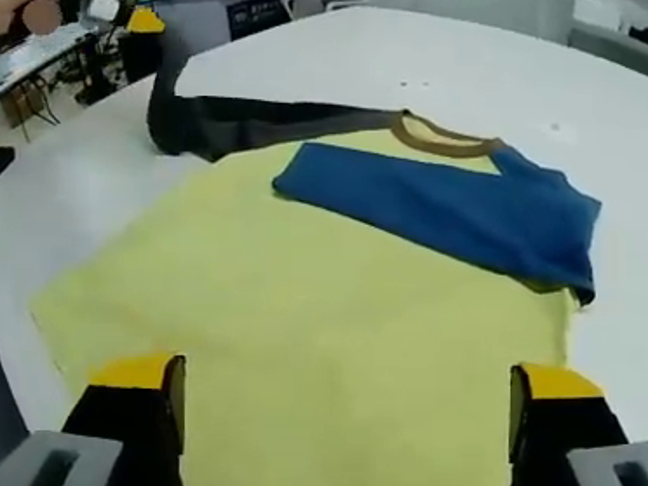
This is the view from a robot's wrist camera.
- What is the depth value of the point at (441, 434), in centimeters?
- 17.3 cm
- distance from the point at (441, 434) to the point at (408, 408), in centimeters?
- 2.4 cm
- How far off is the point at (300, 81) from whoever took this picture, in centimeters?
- 52.8 cm
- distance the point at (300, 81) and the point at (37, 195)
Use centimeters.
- 42.1 cm
